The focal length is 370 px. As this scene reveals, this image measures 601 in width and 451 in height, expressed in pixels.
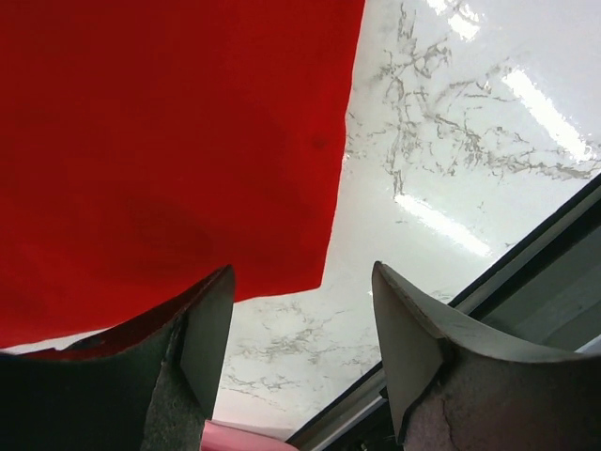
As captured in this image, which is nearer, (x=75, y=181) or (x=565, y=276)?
(x=75, y=181)

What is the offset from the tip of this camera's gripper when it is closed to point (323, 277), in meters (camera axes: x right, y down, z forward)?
(0.012, 0.010, 0.059)

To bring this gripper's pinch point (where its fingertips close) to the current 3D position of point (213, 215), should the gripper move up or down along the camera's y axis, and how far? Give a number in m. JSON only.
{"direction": "up", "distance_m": 0.024}

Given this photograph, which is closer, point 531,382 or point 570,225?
point 531,382

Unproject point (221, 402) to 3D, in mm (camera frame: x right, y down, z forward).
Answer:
(-62, 128, 266)

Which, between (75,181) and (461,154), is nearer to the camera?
(75,181)

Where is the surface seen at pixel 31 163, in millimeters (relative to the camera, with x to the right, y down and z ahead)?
(-107, -25, 142)

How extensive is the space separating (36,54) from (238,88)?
2.62 inches

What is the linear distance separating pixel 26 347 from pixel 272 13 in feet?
0.687

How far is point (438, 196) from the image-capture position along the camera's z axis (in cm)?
18.9

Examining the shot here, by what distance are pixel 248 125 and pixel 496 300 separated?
20.7 centimetres

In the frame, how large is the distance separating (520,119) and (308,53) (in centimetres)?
10.6

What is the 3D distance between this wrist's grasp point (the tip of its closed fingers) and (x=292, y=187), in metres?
0.041

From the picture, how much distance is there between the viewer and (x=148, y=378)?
6.9 cm

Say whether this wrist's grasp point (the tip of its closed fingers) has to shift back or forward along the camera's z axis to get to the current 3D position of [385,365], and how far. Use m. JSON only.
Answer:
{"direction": "back", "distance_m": 0.022}

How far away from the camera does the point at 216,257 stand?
0.184 m

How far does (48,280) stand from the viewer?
177 mm

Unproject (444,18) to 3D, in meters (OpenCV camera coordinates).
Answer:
(0.053, -0.079, 0.139)

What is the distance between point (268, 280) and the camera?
0.196 metres

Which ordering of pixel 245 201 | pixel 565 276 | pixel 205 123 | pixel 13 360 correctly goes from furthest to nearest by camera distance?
1. pixel 565 276
2. pixel 245 201
3. pixel 205 123
4. pixel 13 360

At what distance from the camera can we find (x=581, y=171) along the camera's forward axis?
0.196 meters

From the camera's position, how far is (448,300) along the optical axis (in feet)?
0.794

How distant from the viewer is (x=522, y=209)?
206 mm

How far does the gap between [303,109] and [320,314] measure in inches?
5.09

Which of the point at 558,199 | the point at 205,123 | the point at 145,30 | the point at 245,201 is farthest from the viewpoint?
the point at 558,199

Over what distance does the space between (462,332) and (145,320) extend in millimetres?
75

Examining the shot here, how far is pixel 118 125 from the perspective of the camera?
13.9 centimetres
